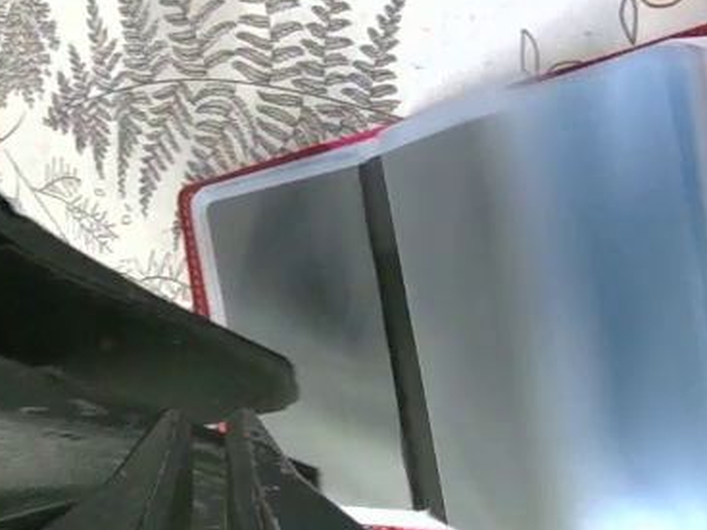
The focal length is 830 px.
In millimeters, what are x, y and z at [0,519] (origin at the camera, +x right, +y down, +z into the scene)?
(-66, 48, 146)

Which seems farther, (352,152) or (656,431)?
(352,152)

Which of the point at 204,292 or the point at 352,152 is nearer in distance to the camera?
the point at 352,152

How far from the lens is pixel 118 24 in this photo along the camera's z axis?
0.263 m

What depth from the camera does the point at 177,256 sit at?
26.1 centimetres

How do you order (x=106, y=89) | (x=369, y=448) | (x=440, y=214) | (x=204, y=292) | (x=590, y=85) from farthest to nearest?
1. (x=106, y=89)
2. (x=204, y=292)
3. (x=369, y=448)
4. (x=440, y=214)
5. (x=590, y=85)

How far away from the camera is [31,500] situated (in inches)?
5.70

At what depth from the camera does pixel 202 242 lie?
0.778ft

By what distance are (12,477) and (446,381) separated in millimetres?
98

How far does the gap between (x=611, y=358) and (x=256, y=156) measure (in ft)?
0.363

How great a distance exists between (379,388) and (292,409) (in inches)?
1.20

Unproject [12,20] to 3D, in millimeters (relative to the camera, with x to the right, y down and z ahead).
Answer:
(-128, -92, 301)

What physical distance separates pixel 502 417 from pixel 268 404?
2.13 inches

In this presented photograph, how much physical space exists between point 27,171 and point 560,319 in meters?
0.217

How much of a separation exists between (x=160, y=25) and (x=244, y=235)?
0.251 feet

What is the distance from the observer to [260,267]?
222 mm

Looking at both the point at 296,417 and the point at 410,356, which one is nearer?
the point at 410,356

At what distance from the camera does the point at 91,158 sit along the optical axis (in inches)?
11.10

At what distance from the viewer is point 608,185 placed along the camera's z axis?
6.50 inches

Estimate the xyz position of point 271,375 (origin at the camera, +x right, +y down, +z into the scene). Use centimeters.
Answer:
(-2.0, 2.6, 19.7)

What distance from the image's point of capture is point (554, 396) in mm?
178

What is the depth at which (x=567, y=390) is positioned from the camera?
17.6cm

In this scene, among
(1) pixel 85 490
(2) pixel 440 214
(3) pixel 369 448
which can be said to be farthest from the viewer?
(3) pixel 369 448
